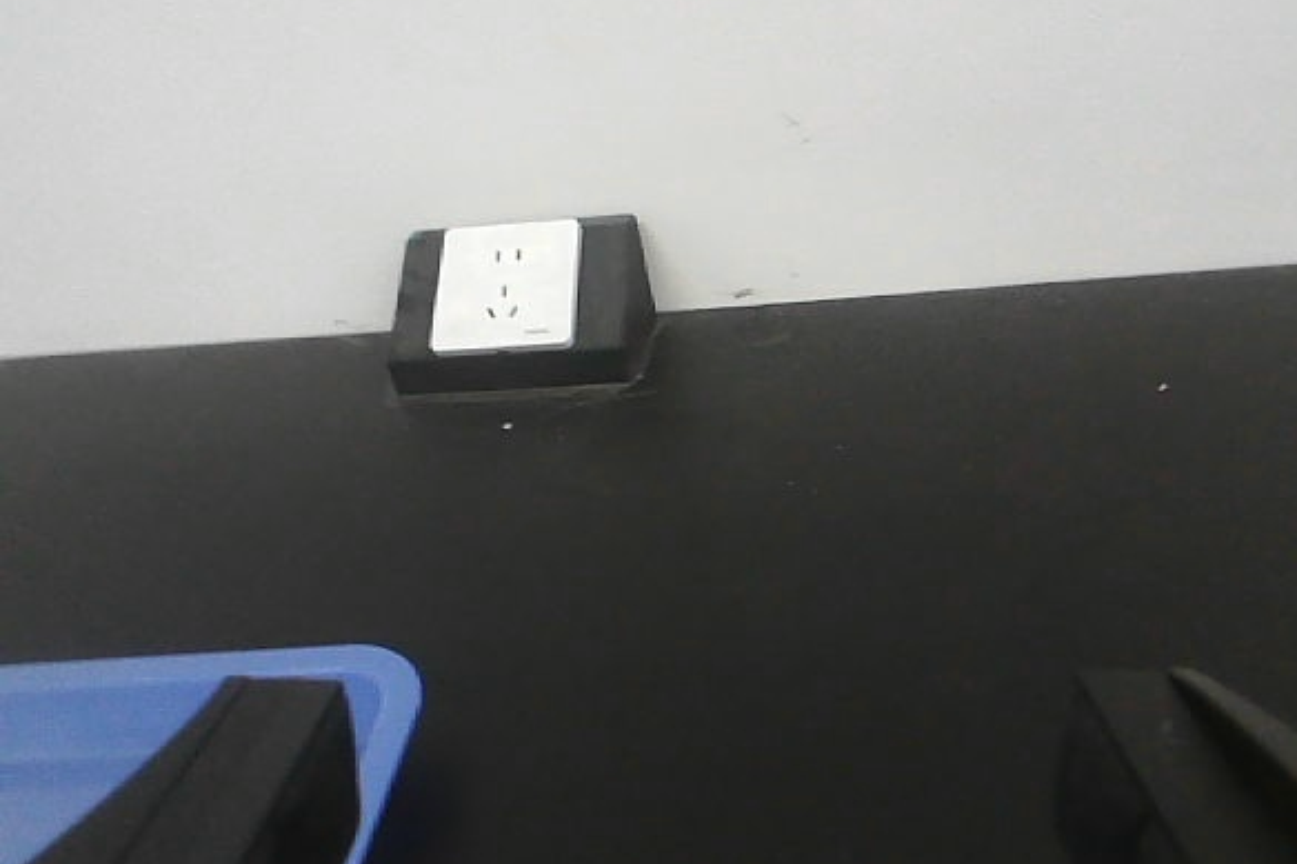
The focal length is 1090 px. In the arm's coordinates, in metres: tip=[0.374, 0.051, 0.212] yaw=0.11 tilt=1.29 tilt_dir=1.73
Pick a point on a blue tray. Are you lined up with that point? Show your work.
Blue tray: pixel (81, 720)
Spot straight below the gripper: below the image
Error right in the image ≈ -0.275 m
Error up in the image ≈ 0.202 m
Image right, in the arm's axes = (cos(yaw), sin(yaw)) = (cos(0.11), sin(0.11)) = (0.994, 0.110)
Image up, in the arm's axes = (-sin(yaw), cos(yaw)) = (-0.110, 0.994)
Move = error right * image right + error up * image up = -0.275 * (0.994, 0.110) + 0.202 * (-0.110, 0.994) = (-0.296, 0.171) m
Goal = tip + move = (0.374, 0.051) + (-0.296, 0.171) = (0.078, 0.222) m
Distance to move = sqrt((-0.296)^2 + 0.171^2) = 0.342 m
Lined up (within 0.02 m)? 0.342 >= 0.02, so no
